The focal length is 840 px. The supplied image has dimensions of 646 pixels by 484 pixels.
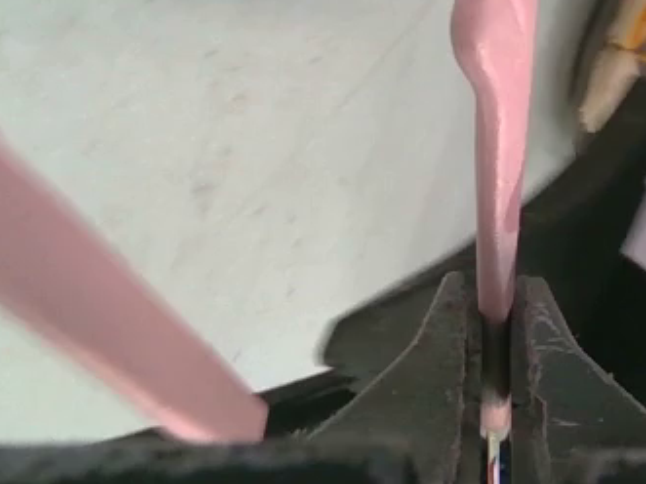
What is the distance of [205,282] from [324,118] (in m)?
0.09

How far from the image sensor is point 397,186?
1.523ft

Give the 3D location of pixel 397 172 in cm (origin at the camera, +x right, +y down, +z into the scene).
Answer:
(4.1, -3.8, 45.8)

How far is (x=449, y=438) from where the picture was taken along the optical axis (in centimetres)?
8.1

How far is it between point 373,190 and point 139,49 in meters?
0.18

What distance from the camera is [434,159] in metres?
0.48

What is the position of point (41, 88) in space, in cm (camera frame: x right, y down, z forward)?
(-7.9, -4.5, 26.4)

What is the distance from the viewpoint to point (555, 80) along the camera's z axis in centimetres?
58.9

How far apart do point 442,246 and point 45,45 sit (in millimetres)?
336

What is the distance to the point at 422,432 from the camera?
0.08 meters

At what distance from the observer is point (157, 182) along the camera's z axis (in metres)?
0.32

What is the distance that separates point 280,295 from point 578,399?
335 mm

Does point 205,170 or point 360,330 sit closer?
point 360,330

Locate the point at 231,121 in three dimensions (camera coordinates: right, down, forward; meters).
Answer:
(-0.033, -0.046, 0.336)

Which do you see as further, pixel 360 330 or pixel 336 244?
pixel 336 244

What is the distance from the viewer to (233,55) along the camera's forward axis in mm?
319

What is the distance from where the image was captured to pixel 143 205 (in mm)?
318

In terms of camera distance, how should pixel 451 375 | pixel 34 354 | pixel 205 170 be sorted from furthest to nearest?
pixel 205 170 > pixel 34 354 > pixel 451 375

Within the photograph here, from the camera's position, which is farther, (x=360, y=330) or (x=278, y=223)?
(x=278, y=223)

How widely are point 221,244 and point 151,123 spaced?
7.5 cm

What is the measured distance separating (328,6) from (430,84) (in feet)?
0.36

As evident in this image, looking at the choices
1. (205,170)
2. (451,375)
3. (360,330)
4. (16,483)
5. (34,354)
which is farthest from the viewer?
(205,170)

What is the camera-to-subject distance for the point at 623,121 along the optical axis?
0.23 metres
